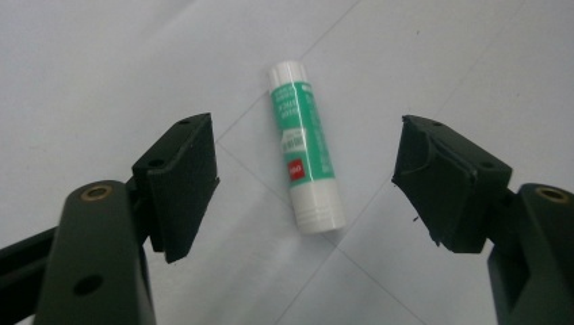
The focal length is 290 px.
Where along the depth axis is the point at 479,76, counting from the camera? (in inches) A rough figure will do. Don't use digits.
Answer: eight inches
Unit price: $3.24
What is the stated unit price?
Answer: $3.24
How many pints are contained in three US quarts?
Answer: Three US quarts contain six US pints.
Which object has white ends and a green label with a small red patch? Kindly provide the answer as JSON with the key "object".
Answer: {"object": "glue stick"}
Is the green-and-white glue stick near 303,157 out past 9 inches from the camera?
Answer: no
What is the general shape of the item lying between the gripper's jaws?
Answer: A slender cylinder
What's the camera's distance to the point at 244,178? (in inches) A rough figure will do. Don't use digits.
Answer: seven inches
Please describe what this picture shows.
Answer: A green-and-white glue stick lies on a pale surface marked with thin lines, between the two dark jaws of a gripper.
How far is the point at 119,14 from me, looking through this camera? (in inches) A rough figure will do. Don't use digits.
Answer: eight inches
